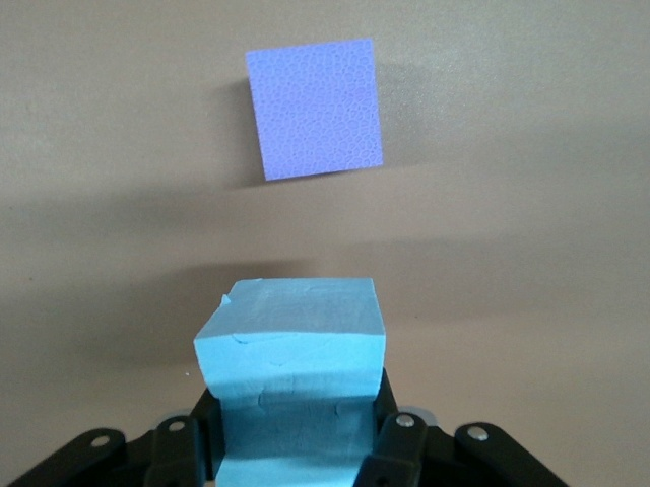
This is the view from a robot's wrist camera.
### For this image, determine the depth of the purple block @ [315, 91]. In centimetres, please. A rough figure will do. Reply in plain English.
The purple block @ [315, 91] sits about 17cm away.

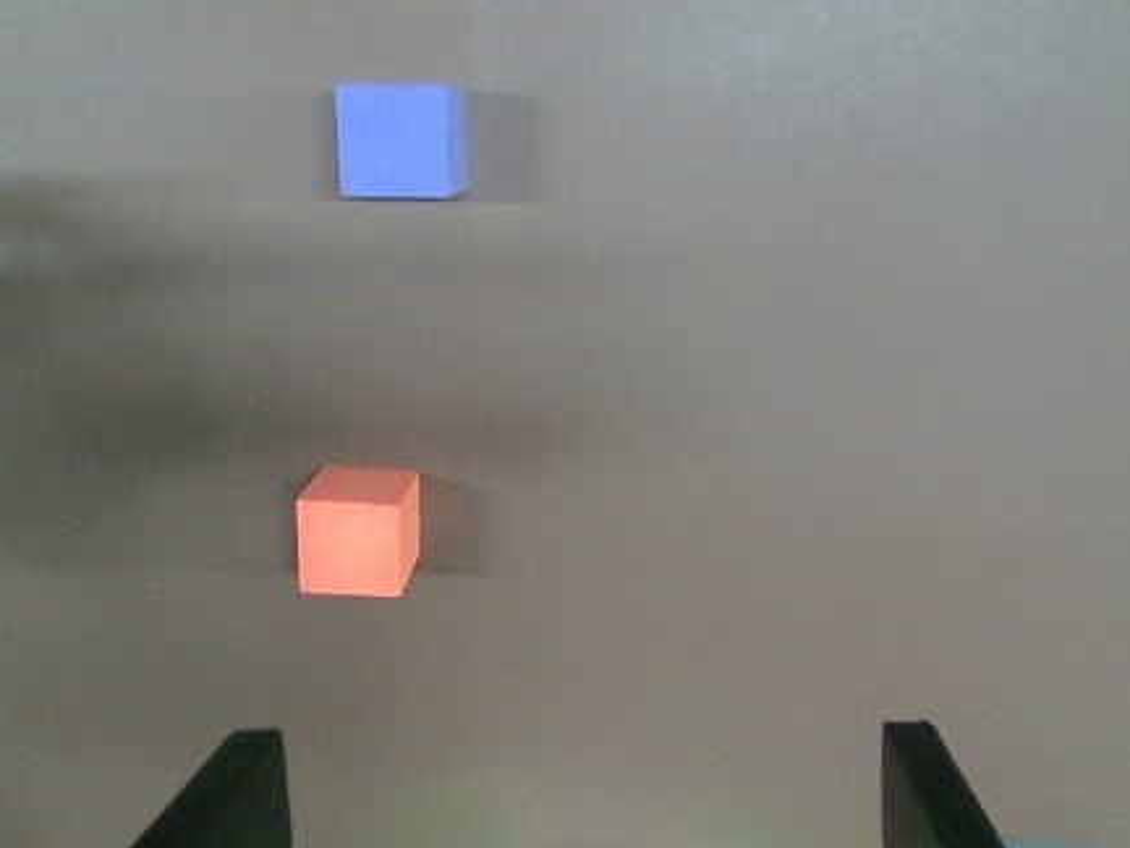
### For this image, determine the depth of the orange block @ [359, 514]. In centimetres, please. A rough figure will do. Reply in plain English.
The orange block @ [359, 514] sits about 60cm away.

